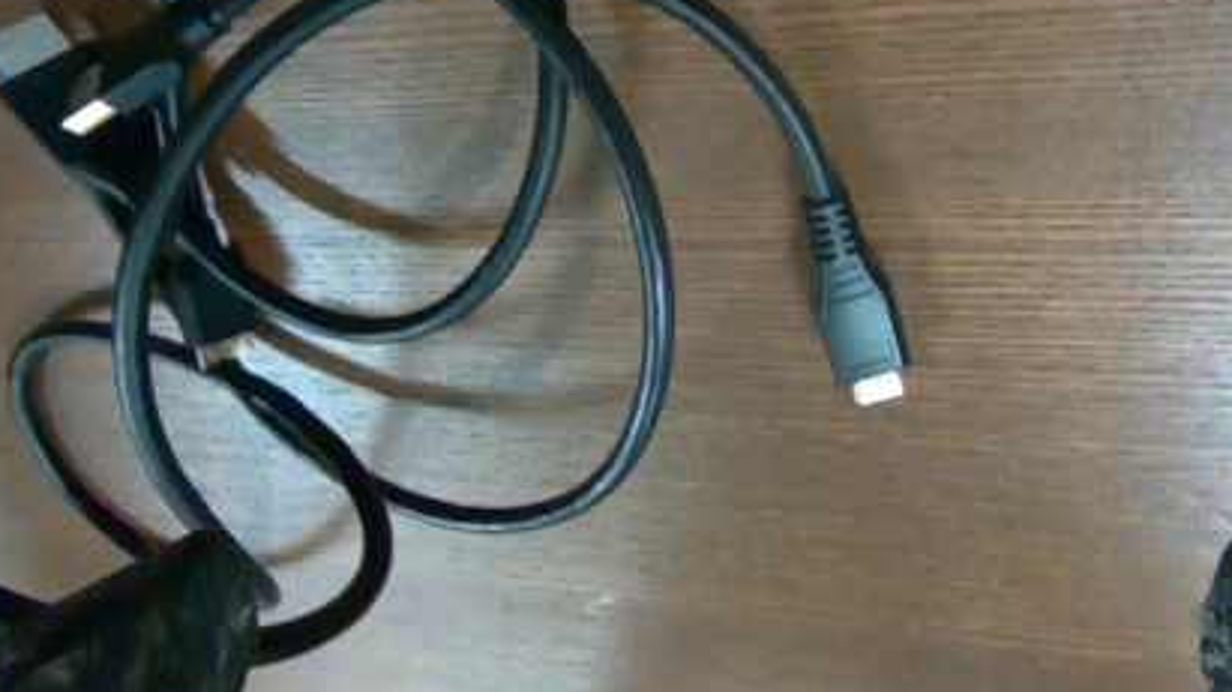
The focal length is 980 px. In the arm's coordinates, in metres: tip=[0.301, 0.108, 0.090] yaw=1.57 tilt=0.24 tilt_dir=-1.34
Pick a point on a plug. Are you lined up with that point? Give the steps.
Plug: pixel (858, 328)
Going straight down, the gripper lands at: (848, 206)
Error right in the image ≈ 0.004 m
Error up in the image ≈ -0.022 m
Image right, in the arm's axes = (cos(yaw), sin(yaw)) = (cos(1.57), sin(1.57)) = (0.001, 1.000)
Image up, in the arm's axes = (-sin(yaw), cos(yaw)) = (-1.000, 0.001)
Move = error right × image right + error up × image up = 0.004 × (0.001, 1.000) + (-0.022) × (-1.000, 0.001) = (0.022, 0.004) m
New position = tip + move = (0.301, 0.108) + (0.022, 0.004) = (0.323, 0.112) m
Length of the move = √(0.022² + 0.004²) = 0.022 m
Lined up (within 0.02 m)? 0.022 ≥ 0.02, so no
